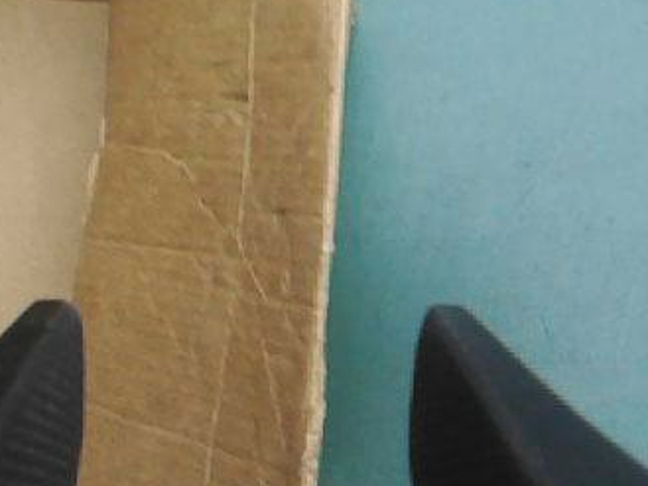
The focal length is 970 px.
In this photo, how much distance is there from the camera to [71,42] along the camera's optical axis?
335 mm

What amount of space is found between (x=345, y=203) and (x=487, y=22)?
0.080m

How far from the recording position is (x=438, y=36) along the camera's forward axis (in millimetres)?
338

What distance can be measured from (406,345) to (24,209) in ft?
0.456

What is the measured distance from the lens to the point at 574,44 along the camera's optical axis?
336mm

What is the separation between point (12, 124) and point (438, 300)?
16.0 cm

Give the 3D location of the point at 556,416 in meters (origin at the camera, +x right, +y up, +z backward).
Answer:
(0.022, -0.016, -0.097)

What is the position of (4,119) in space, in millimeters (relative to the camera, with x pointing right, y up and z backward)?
(-113, 43, -336)

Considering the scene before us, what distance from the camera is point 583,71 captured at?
33.5 centimetres

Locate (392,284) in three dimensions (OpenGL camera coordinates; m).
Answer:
(0.023, -0.014, -0.335)

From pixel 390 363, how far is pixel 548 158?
0.284ft

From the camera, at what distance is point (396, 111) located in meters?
0.337

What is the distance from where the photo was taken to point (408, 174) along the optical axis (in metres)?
0.336

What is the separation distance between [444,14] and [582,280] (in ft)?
0.329

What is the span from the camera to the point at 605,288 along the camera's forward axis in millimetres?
332

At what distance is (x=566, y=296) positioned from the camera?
33.2 cm

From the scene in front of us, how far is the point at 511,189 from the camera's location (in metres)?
0.335

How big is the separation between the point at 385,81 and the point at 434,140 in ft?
0.087
